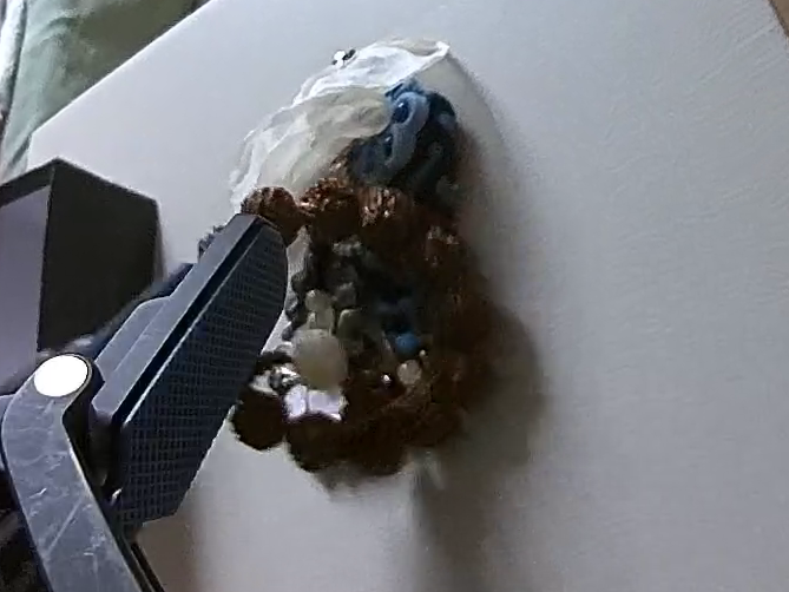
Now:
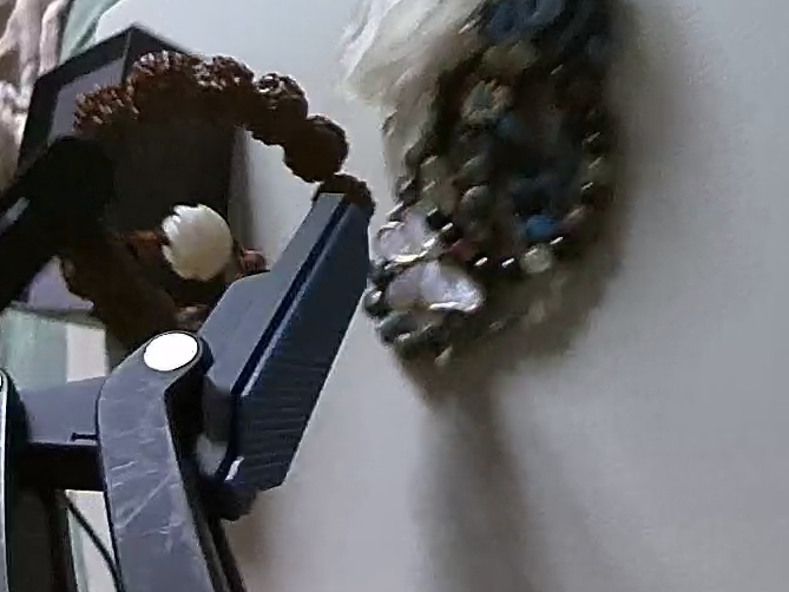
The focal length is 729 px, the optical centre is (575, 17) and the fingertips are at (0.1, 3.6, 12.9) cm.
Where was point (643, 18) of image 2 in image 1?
[489, 156]
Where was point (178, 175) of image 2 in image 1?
[98, 296]
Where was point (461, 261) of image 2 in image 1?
[340, 375]
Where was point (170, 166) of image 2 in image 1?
[91, 290]
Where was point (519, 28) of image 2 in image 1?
[378, 171]
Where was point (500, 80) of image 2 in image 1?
[363, 217]
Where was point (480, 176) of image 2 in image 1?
[351, 300]
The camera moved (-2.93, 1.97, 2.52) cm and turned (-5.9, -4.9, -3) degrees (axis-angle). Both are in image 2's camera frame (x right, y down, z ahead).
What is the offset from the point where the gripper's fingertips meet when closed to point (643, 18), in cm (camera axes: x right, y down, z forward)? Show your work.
Same point in image 1: (489, 156)
Lens distortion: small
Without the rotation = (489, 156) rotated by (5.9, 4.9, 3) degrees = (547, 76)
Disparity in x = 547 - 643 = -96 px
Pixels from centre = 547 - 575 = -28 px
Depth = (focal length * move right - pixels from centre * move ahead) / disparity = (729 * (-2.93) - (-28) * 2.52) / (-96) = (-2135.97 - (-70.56)) / (-96) = -2065.41 / (-96) = 21.5 cm
Right of the camera = (x - centre x) * depth / focal length = (643 - 575) * 21.5 / 729 = 2.0 cm
Down from the camera = (y - centre y) * depth / focal length = (18 - 17) * 21.5 / 729 = 0.0 cm
From the fingertips = (right, down, depth) - fingertips = (2.0, 0.0, 21.5) - (0.1, 3.6, 12.9) = (1.9, -3.6, 8.6) cm
Would the fingertips close on that exact spot? no
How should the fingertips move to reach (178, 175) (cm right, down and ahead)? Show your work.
Same point in image 1: (98, 296)
Lens distortion: too large to triangulate
Depth ~ 24.6 cm
Right of the camera ~ -15.3 cm
Down from the camera ~ 6.1 cm
From the fingertips = (right, down, depth) - fingertips = (-15.3, 6.1, 24.6) - (0.1, 3.6, 12.9) = (-15.4, 2.5, 11.7) cm
Would the fingertips close on that exact spot? no
